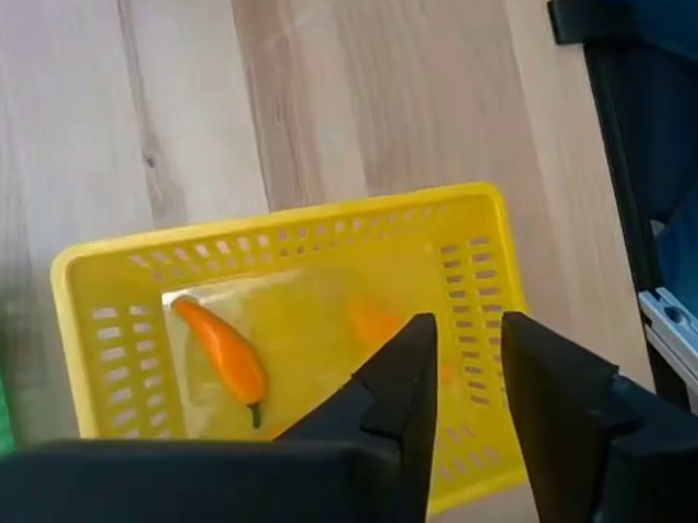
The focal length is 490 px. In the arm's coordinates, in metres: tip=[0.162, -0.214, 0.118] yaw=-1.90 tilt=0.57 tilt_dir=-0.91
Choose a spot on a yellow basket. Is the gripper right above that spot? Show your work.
Yellow basket: pixel (421, 244)
Spot straight below the gripper: (355, 328)
Error right in the picture ≈ 0.030 m
Error up in the picture ≈ 0.039 m
Picture right, in the arm's axes = (cos(yaw), sin(yaw)) = (cos(-1.90), sin(-1.90)) = (-0.323, -0.946)
Picture up, in the arm's axes = (-sin(yaw), cos(yaw)) = (0.946, -0.323)
Move = error right · picture right + error up · picture up = 0.030 · (-0.323, -0.946) + 0.039 · (0.946, -0.323) = (0.027, -0.041) m
Target = tip + move = (0.162, -0.214) + (0.027, -0.041) = (0.189, -0.255) m
Length of the move = √(0.027² + (-0.041)²) = 0.049 m
Lined up (within 0.02 m)? 0.049 ≥ 0.02, so no
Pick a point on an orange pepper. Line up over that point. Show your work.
Orange pepper: pixel (232, 357)
Spot straight below the gripper: (355, 328)
Error right in the picture ≈ -0.051 m
Error up in the picture ≈ -0.011 m
Picture right, in the arm's axes = (cos(yaw), sin(yaw)) = (cos(-1.90), sin(-1.90)) = (-0.323, -0.946)
Picture up, in the arm's axes = (-sin(yaw), cos(yaw)) = (0.946, -0.323)
Move = error right · picture right + error up · picture up = -0.051 · (-0.323, -0.946) + (-0.011) · (0.946, -0.323) = (0.006, 0.052) m
Target = tip + move = (0.162, -0.214) + (0.006, 0.052) = (0.168, -0.162) m
Length of the move = √(0.006² + 0.052²) = 0.052 m
Lined up before moving (within 0.02 m)? 0.052 ≥ 0.02, so no
